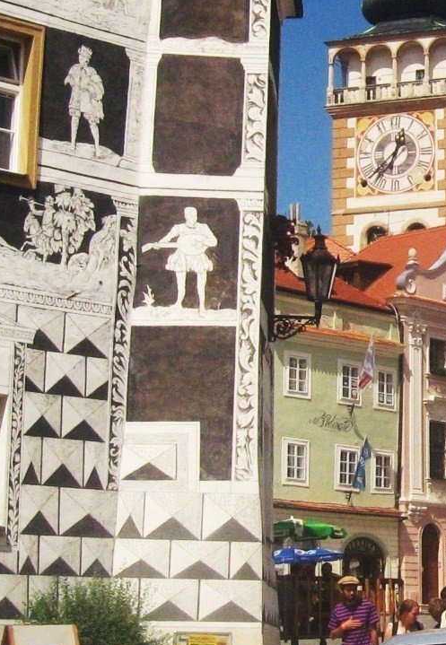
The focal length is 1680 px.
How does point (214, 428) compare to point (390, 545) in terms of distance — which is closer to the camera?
point (214, 428)

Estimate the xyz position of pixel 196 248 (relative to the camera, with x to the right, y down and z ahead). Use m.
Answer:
(-0.30, -0.83, 18.81)

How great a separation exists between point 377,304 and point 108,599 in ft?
154

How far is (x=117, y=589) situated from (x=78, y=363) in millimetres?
2451

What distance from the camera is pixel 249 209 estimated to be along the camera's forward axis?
19.0 metres

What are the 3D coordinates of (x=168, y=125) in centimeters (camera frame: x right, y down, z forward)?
(-62, -225, 1907)

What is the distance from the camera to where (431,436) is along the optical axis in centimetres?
6459

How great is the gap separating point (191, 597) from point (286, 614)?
15.4m

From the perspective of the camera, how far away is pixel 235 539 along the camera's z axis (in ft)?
59.7

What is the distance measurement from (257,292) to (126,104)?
2596mm

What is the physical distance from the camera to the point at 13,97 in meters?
18.2

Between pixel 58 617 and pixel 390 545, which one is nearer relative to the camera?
pixel 58 617

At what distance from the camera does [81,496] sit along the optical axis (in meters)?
17.9

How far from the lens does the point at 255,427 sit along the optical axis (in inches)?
728

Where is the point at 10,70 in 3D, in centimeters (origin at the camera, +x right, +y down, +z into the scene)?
(-233, -276, 1826)

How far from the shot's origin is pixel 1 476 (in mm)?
17343

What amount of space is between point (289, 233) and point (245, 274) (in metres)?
2.20

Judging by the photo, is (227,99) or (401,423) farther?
(401,423)

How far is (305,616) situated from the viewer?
35.9 metres

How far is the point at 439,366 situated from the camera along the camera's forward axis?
6574 cm

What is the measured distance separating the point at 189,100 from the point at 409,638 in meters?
8.15
